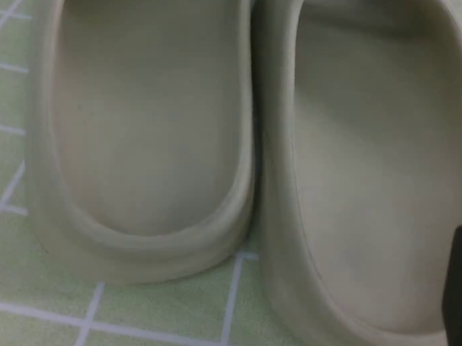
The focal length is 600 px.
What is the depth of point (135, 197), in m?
0.229
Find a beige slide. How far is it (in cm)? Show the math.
Location: (138, 158)
Endpoints: (31, 87), (251, 87)
Size in pixels = 251 − 31 = 220 px
Real size ≈ 8.7 cm
Distance = focal length × real size / size in pixels = 600 × 8.7 / 220 = 23.7 cm
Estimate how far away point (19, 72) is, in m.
0.291
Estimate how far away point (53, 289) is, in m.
0.216
